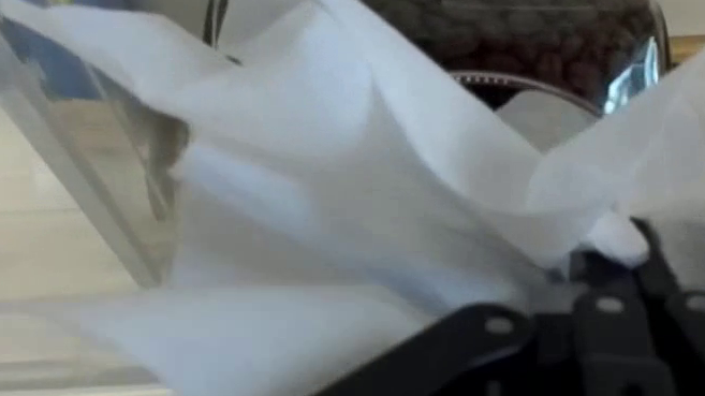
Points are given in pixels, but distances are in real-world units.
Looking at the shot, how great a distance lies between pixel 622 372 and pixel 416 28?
0.138 meters

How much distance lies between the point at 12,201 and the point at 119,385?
11.2cm

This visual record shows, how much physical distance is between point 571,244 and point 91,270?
319mm

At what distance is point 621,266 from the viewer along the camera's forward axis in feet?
0.457

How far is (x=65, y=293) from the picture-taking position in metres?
0.412

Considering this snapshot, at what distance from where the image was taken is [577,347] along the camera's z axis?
0.109m

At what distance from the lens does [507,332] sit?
0.116 metres

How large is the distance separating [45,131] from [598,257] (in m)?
0.124

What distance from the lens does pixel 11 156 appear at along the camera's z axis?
392 millimetres

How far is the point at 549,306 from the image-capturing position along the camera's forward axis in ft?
0.484

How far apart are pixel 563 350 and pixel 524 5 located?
0.406 feet

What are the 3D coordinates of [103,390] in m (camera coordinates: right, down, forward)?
(-0.114, 0.089, 0.387)

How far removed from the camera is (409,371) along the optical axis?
108mm

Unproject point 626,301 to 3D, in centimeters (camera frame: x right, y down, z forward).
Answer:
(4.5, 1.7, 12.5)

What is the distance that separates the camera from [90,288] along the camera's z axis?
0.411 metres

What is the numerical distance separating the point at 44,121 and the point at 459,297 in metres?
0.099

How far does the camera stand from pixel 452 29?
21.5 centimetres

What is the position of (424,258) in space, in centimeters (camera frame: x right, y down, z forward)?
(1.5, 1.2, 15.7)
